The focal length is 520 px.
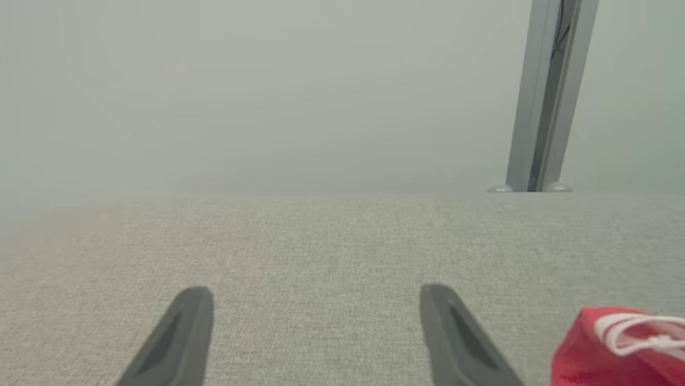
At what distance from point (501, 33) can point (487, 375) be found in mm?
633

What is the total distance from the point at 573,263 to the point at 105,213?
36.3 centimetres

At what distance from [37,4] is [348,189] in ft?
1.58

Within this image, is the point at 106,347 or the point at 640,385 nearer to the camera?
the point at 640,385

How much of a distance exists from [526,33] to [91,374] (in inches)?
23.58

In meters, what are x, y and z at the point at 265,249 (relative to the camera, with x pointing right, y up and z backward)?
(-0.053, -0.039, -0.353)

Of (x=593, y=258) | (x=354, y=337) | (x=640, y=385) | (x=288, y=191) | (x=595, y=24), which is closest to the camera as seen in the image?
(x=640, y=385)

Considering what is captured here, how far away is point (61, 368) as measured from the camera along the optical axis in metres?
0.26

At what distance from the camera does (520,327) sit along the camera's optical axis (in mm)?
263

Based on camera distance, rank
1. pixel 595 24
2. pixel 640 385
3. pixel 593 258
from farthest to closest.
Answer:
pixel 595 24, pixel 593 258, pixel 640 385

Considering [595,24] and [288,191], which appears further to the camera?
[288,191]

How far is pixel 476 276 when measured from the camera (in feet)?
1.01

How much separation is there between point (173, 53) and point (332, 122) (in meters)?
0.23

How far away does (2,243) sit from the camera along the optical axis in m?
0.39

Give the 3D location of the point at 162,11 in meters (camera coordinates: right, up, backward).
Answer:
(-0.229, 0.230, -0.682)

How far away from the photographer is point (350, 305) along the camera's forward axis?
0.946ft

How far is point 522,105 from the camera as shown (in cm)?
68.4

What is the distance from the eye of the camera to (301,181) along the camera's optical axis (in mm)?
761

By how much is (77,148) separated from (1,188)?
17.5 centimetres

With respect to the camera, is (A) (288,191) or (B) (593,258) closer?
(B) (593,258)

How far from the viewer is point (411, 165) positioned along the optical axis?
2.402 ft

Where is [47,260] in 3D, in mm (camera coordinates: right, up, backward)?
(-213, -48, -361)

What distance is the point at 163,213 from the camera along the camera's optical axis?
0.43m
